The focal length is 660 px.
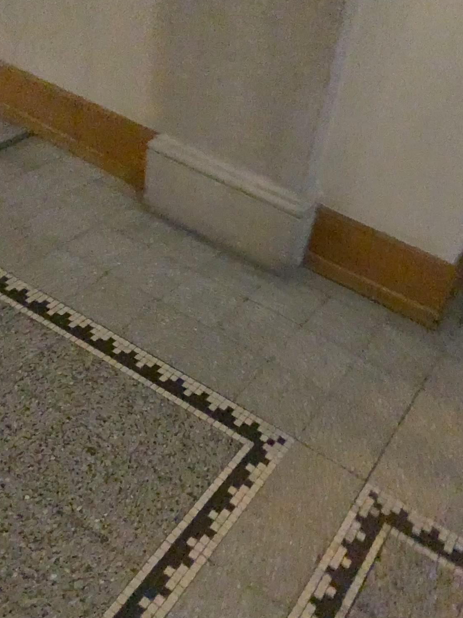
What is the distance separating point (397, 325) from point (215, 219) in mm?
700

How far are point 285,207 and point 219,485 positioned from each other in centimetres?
94

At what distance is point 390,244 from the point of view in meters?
2.09

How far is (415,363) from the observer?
1997mm

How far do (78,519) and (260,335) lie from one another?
2.58ft

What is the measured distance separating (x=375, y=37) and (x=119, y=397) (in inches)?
47.3

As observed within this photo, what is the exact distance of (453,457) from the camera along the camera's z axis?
1728mm

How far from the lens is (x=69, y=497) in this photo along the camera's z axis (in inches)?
58.6

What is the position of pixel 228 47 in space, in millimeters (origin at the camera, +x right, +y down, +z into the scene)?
(-8, -769, 1945)

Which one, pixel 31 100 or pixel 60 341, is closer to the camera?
pixel 60 341

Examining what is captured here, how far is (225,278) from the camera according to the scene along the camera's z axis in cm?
218

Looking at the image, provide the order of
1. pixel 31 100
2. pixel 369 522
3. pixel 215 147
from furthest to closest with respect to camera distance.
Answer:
pixel 31 100, pixel 215 147, pixel 369 522

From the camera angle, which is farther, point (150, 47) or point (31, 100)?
point (31, 100)

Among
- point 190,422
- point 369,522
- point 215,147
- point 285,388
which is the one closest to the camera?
point 369,522

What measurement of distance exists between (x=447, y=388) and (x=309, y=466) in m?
0.55

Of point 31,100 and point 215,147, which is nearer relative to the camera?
point 215,147

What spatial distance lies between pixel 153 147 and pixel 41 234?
0.48 metres

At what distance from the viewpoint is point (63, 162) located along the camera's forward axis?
8.51ft

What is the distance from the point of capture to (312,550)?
1463 millimetres

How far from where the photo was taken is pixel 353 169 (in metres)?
2.05

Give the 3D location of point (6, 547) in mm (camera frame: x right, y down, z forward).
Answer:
(-462, 490, 1378)

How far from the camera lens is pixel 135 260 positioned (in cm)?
219

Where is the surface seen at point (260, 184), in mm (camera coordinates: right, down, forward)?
(90, -393, 2095)
